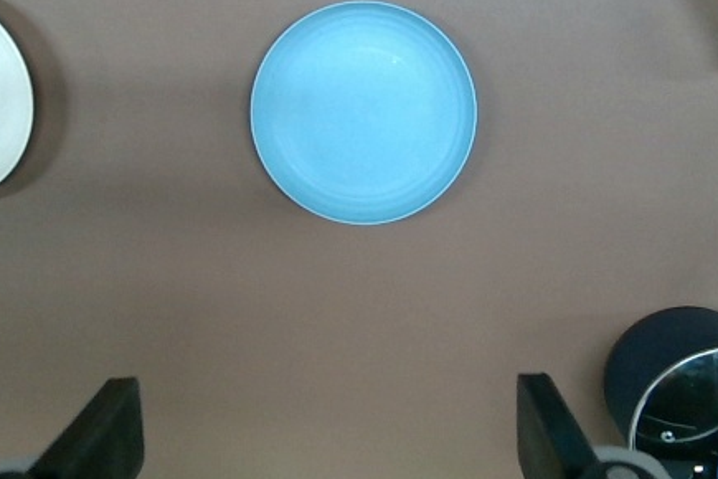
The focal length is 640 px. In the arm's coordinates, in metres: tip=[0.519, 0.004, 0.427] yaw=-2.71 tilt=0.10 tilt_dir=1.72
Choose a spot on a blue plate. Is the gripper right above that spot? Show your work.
Blue plate: at (363, 94)
Going straight down, the gripper lands at: (369, 119)
Gap right in the image ≈ -0.005 m
Gap up in the image ≈ 0.022 m
Image right, in the arm's axes = (cos(yaw), sin(yaw)) = (cos(-2.71), sin(-2.71)) = (-0.908, -0.418)
Image up, in the arm's axes = (-sin(yaw), cos(yaw)) = (0.418, -0.908)
Move = gap right × image right + gap up × image up = -0.005 × (-0.908, -0.418) + 0.022 × (0.418, -0.908) = (0.014, -0.018) m
New position = tip + move = (0.519, 0.004) + (0.014, -0.018) = (0.533, -0.014) m
Distance to move = √(0.014² + (-0.018)²) = 0.023 m
Lined up (within 0.02 m)? 0.023 ≥ 0.02, so no
